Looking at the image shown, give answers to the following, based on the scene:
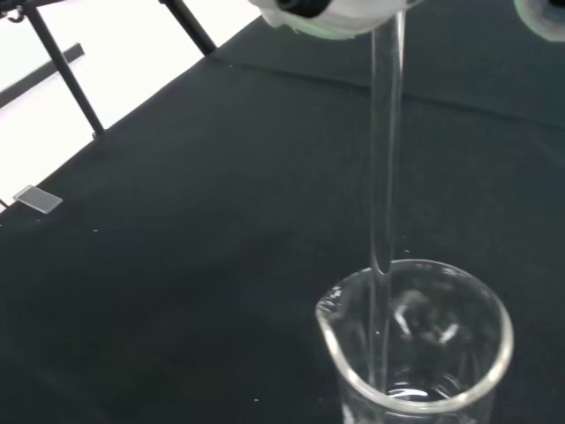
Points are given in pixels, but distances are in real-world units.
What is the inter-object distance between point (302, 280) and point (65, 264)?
0.579 feet

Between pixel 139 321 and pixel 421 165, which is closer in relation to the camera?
pixel 139 321

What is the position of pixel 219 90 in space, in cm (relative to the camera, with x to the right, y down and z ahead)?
(-6.6, -12.2, 54.0)

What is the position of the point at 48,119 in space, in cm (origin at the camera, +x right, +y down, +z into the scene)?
(-86.2, -33.9, 198.2)

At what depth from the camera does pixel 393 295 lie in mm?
237

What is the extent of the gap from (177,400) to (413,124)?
28.6 centimetres

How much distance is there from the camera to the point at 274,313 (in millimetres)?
336

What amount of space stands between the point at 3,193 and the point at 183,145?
144.6cm

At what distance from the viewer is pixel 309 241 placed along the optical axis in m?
0.375

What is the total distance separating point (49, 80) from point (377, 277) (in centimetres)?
227.5

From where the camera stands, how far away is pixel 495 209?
37.0cm

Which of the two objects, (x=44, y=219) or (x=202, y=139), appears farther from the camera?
(x=202, y=139)

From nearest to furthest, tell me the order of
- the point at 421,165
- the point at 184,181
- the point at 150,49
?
the point at 421,165 → the point at 184,181 → the point at 150,49

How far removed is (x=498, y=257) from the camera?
0.341 metres

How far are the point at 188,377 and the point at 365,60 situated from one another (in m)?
0.361

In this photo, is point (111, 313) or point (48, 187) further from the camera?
point (48, 187)

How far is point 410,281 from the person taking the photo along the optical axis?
0.231 metres

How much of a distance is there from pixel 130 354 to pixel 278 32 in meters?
0.411

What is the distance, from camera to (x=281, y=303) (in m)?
0.341

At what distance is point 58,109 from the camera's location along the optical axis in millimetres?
2023

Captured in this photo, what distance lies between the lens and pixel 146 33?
2360mm

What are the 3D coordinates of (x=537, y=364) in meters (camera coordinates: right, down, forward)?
(0.133, 0.080, 0.287)

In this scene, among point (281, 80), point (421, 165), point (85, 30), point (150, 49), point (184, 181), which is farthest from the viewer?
point (85, 30)
